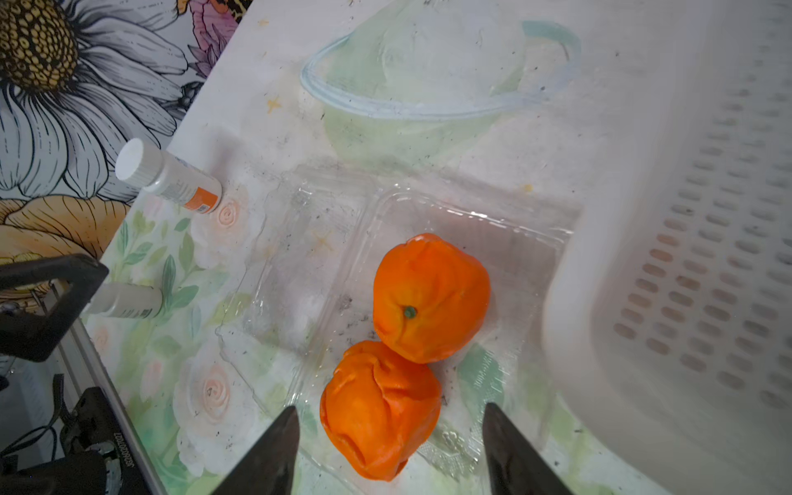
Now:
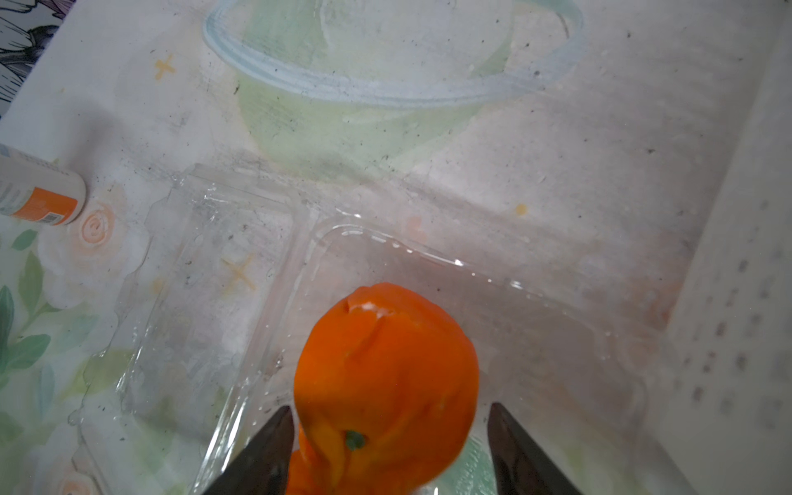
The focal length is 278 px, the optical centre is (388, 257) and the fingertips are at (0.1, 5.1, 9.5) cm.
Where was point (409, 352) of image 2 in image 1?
[442, 258]
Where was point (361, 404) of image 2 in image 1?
[415, 288]
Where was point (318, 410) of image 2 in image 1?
[387, 295]
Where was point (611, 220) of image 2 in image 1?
[597, 192]
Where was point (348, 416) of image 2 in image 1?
[406, 296]
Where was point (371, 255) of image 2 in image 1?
[416, 223]
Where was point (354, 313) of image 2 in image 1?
[411, 242]
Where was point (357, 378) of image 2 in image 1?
[412, 275]
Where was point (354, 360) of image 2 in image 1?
[411, 265]
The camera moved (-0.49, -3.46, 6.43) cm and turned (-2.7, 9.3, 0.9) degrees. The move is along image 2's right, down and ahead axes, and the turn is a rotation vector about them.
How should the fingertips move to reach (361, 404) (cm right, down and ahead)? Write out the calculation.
Match in image 1: (415, 288)
Lens distortion: small
Corrected for the turn = (415, 288) rotated by (2.7, -9.3, -0.9) degrees = (370, 275)
Shift in y = 275 - 404 = -129 px
Pixels from centre = 275 - 257 = 18 px
Depth = (focal length · move down - pixels from centre · move ahead) / shift = (278 · (-3.46) - 18 · 6.43) / (-129) = (-961.88 - 115.74) / (-129) = -1077.62 / (-129) = 8.4 cm
Right of the camera ≈ -0.8 cm
Down from the camera ≈ 4.1 cm
Offset = (right, down, depth) - fingertips = (-0.8, 4.1, 8.4) - (0.1, 5.1, 9.5) = (-0.9, -1.0, -1.1) cm
Between the fingers? maybe
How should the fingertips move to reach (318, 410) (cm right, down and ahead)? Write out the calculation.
Match in image 1: (387, 295)
Lens distortion: small
Corrected for the turn = (387, 295) rotated by (2.7, -9.3, -0.9) degrees = (342, 282)
Shift in y = 282 - 410 = -128 px
Pixels from centre = 282 - 257 = 25 px
Depth = (focal length · move down - pixels from centre · move ahead) / shift = (278 · (-3.46) - 25 · 6.43) / (-128) = (-961.88 - 160.75) / (-128) = -1122.63 / (-128) = 8.8 cm
Right of the camera ≈ -2.2 cm
Down from the camera ≈ 4.5 cm
Offset = (right, down, depth) - fingertips = (-2.2, 4.5, 8.8) - (0.1, 5.1, 9.5) = (-2.3, -0.6, -0.7) cm
Between the fingers? maybe
